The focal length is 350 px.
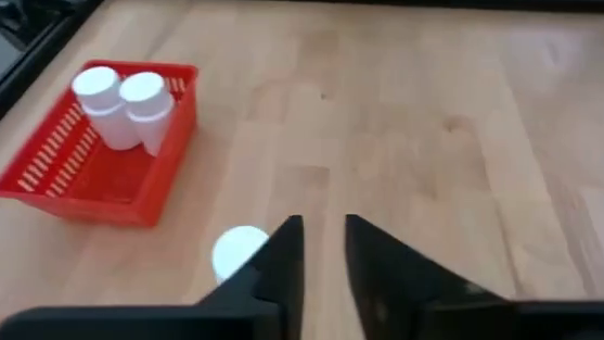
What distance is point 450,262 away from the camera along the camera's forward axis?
268mm

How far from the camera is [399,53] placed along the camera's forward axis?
0.416m

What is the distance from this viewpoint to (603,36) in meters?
0.433

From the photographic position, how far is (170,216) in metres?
0.290

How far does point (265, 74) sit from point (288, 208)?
0.175 m

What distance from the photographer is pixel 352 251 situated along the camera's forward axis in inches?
3.71

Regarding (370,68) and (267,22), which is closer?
(370,68)

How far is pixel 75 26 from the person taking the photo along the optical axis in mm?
444

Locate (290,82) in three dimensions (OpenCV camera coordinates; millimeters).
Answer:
(-13, -97, 388)

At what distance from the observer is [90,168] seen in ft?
1.030

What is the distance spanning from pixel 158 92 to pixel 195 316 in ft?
0.893

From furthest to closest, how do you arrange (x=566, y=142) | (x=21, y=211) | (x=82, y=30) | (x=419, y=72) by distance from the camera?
(x=82, y=30), (x=419, y=72), (x=566, y=142), (x=21, y=211)

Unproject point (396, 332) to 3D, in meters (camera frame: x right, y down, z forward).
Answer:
(0.018, 0.031, 0.068)

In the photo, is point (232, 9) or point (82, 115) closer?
point (82, 115)

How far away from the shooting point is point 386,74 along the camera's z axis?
394 mm

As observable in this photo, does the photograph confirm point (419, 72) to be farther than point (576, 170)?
Yes

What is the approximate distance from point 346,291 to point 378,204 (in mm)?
79

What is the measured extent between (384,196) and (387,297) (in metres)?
0.236

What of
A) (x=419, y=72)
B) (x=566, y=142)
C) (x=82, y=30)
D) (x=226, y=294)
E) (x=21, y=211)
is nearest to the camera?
(x=226, y=294)

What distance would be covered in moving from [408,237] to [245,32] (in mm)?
323

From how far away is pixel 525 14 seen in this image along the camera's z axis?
46.2 centimetres

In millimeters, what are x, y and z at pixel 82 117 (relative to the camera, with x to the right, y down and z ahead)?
(-201, -48, 312)

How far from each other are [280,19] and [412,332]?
46.2 cm
